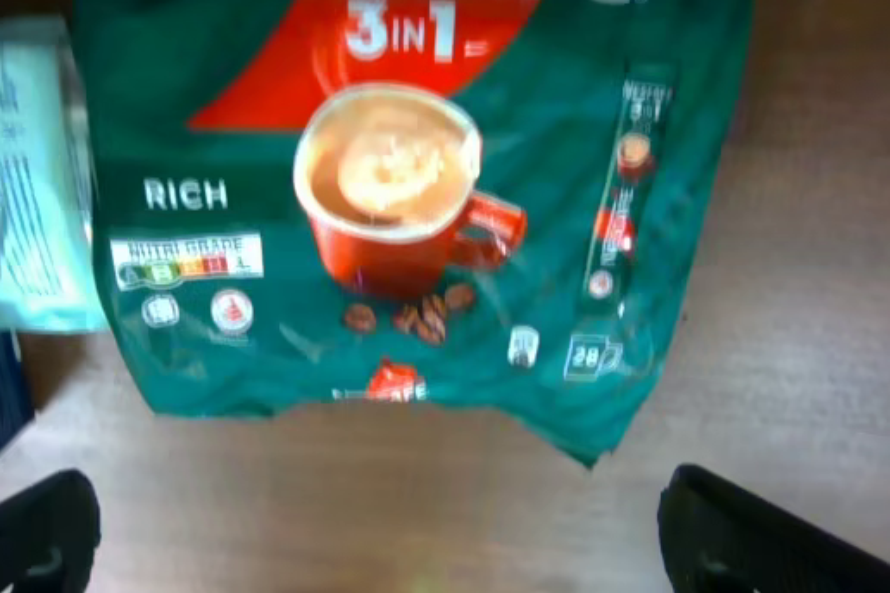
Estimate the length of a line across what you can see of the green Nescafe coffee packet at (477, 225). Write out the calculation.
True size ≈ 19.0 cm
Edge pixels: (95, 225), (701, 225)
Size in the image = 701 − 95 = 606 px
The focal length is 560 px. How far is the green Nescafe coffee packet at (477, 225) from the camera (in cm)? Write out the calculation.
Distance = focal length × true size ÷ size in the image = 560 × 19.0 ÷ 606 = 17.6 cm
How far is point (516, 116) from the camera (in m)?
0.17
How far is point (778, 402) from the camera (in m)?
0.28
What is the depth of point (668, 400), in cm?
27.8
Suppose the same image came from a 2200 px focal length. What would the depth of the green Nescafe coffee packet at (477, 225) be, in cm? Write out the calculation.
Distance = focal length × true size ÷ size in the image = 2200 × 19.0 ÷ 606 = 69.0 cm
